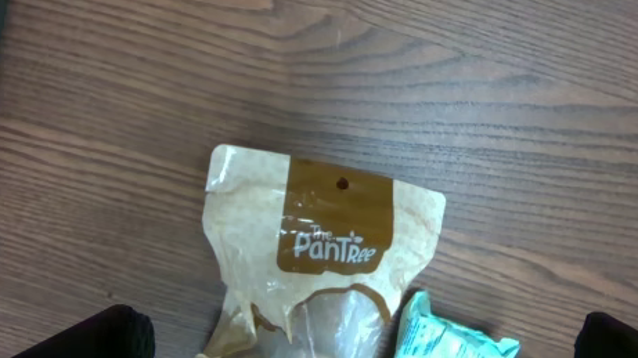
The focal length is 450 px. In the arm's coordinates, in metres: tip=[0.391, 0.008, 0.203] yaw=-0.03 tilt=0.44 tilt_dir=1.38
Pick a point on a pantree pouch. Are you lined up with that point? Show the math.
Pantree pouch: at (323, 230)
Spot straight below the gripper: (336, 228)
Offset right in the image ≈ -0.008 m
Offset up in the image ≈ 0.000 m
Image right, in the arm's axes = (cos(yaw), sin(yaw)) = (cos(-0.03), sin(-0.03)) = (1.000, -0.030)
Image up, in the arm's axes = (-sin(yaw), cos(yaw)) = (0.030, 1.000)
Move = offset right * image right + offset up * image up = -0.008 * (1.000, -0.030) + 0.000 * (0.030, 1.000) = (-0.008, 0.000) m
Target = tip + move = (0.391, 0.008) + (-0.008, 0.000) = (0.383, 0.008) m
Length of the move = sqrt((-0.008)^2 + 0.000^2) = 0.008 m
Lined up (within 0.02 m)? 0.008 < 0.02, so yes
